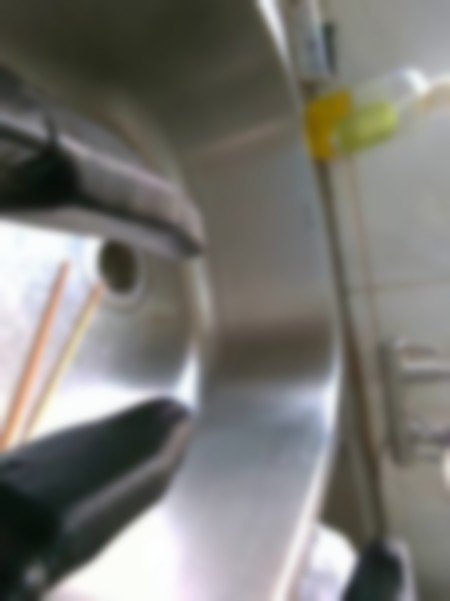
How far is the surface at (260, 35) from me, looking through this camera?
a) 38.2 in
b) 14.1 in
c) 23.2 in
b
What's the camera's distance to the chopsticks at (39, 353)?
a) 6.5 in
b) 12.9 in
b
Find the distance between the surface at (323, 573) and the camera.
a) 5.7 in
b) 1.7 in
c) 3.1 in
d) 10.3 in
d
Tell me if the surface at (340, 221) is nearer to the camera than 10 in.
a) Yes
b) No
b
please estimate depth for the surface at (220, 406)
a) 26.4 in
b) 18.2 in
b
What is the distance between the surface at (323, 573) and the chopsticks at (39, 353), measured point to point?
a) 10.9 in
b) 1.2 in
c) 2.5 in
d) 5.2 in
a
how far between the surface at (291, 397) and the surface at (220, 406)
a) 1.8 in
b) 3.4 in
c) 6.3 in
b
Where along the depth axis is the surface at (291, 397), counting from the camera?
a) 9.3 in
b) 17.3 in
b
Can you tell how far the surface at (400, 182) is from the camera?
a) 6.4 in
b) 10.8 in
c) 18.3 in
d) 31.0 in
c
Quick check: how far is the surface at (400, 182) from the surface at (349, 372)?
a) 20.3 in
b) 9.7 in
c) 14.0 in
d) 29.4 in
b
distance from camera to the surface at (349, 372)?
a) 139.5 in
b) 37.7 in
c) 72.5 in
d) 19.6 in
d
